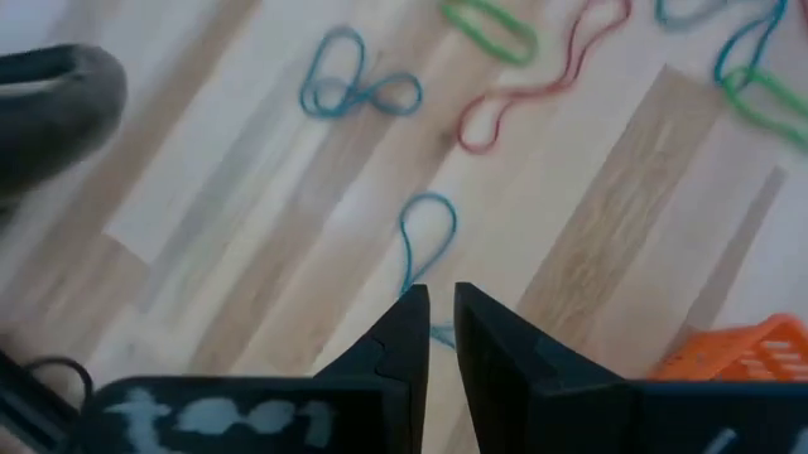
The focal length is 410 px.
The lateral offset of the orange bin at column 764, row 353 from the gripper fingertips is 17.8 cm right.
Along where the gripper points, the separation between its tips and the orange bin is 8.3 cm.
In the gripper's frame, the orange bin sits relative to its pointing line, up or down, at 7.8 cm down.
